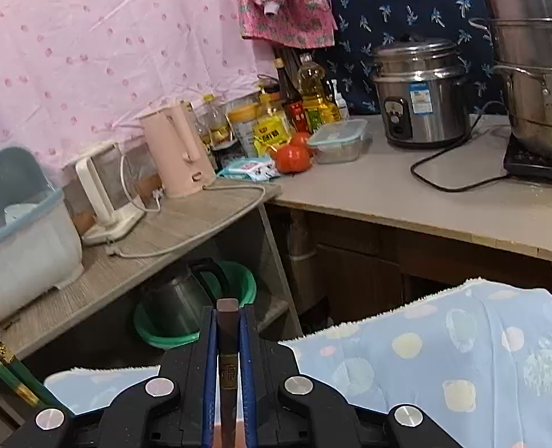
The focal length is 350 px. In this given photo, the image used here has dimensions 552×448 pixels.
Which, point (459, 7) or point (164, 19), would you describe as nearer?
point (459, 7)

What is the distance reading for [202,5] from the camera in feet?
3.360

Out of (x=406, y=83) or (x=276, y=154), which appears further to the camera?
(x=276, y=154)

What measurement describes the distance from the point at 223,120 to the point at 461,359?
0.985 meters

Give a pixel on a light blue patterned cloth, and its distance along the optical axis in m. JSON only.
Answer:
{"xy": [484, 378], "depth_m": 0.295}

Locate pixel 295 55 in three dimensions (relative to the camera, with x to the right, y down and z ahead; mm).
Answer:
(82, -600, 1169)

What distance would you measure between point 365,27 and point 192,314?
1.033 m

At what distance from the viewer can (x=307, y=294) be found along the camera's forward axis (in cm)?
107.7

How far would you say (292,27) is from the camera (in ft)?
3.633

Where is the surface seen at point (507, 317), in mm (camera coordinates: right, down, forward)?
(273, 103, 337)

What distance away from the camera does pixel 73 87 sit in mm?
782

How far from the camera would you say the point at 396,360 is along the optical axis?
35.4cm

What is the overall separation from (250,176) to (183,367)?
0.835 m

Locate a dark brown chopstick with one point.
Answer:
(228, 378)

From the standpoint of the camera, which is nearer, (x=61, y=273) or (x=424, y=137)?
(x=61, y=273)

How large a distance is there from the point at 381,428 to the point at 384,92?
864 mm

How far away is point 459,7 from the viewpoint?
76.1 centimetres

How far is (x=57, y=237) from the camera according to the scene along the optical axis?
600 mm

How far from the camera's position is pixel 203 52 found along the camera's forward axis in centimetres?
106.6
